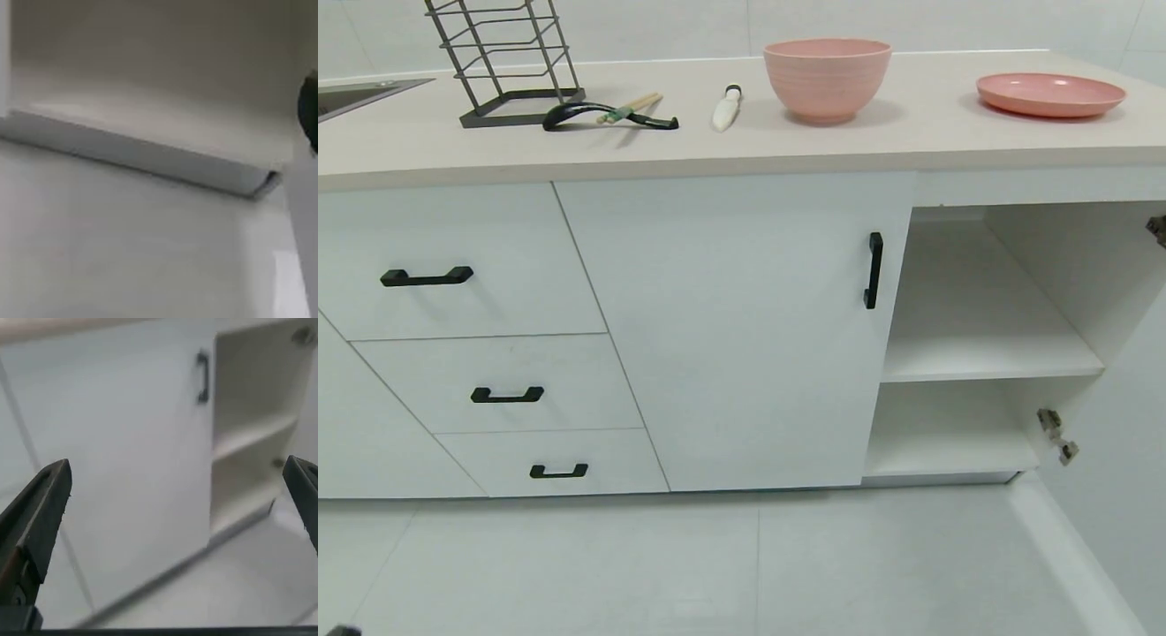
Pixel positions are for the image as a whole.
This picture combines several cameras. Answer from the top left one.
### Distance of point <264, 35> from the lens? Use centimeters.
94.8 cm

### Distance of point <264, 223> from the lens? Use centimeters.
89.9 cm

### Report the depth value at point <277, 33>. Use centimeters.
95.4 cm

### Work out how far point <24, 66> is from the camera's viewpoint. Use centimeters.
84.0 cm

